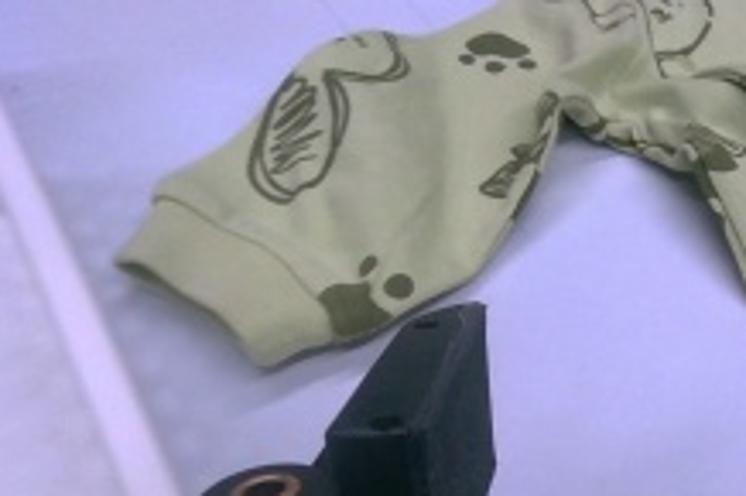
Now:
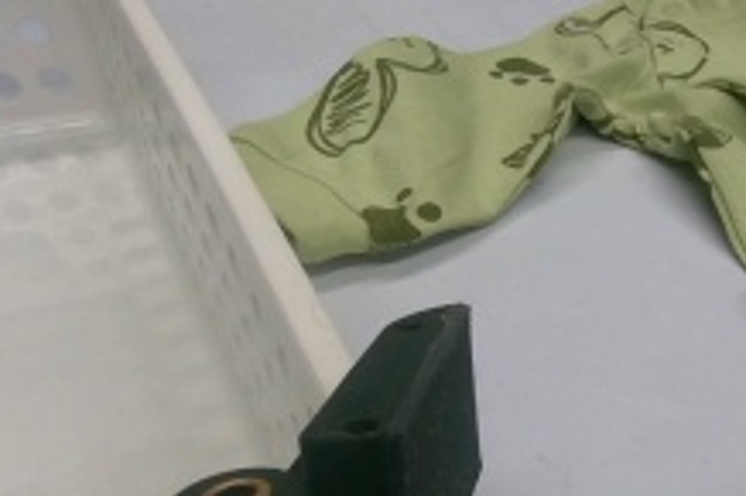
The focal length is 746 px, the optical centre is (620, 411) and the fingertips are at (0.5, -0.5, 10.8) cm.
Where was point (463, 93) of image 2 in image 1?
[430, 97]
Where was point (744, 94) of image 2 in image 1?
out of view
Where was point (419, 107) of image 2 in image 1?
[378, 135]
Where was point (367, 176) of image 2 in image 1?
[324, 235]
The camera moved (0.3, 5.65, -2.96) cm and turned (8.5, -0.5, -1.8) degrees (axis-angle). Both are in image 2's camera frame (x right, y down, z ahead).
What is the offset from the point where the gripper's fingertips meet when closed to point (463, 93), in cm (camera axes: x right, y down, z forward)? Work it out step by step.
Same point in image 1: (430, 97)
Lens distortion: small
Corrected for the turn = (430, 97) rotated by (-8.5, 0.5, 1.8) degrees = (454, 216)
Disparity in y = 216 - 93 = 123 px
Pixels from centre = 216 - 411 = -195 px
Depth = (focal length * move down - pixels from centre * move ahead) / disparity = (746 * 5.65 - (-195) * (-2.96)) / 123 = (4214.9 - 577.2) / 123 = 3637.7 / 123 = 29.6 cm
Right of the camera = (x - centre x) * depth / focal length = (463 - 620) * 29.6 / 746 = -6.2 cm
Down from the camera = (y - centre y) * depth / focal length = (93 - 411) * 29.6 / 746 = -12.6 cm
From the fingertips = (right, down, depth) - fingertips = (-6.2, -12.6, 29.6) - (0.5, -0.5, 10.8) = (-6.7, -12.1, 18.8) cm
Would the fingertips close on that exact spot? no
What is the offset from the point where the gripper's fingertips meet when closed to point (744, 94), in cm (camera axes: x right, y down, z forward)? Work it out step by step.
Same point in image 1: out of view, so can't triangulate
Estimated depth ~ 29.3 cm
Right of the camera ~ 4.9 cm
Down from the camera ~ -12.6 cm
From the fingertips = (right, down, depth) - fingertips = (4.9, -12.6, 29.3) - (0.5, -0.5, 10.8) = (4.4, -12.1, 18.5) cm
Would the fingertips close on that exact spot? no
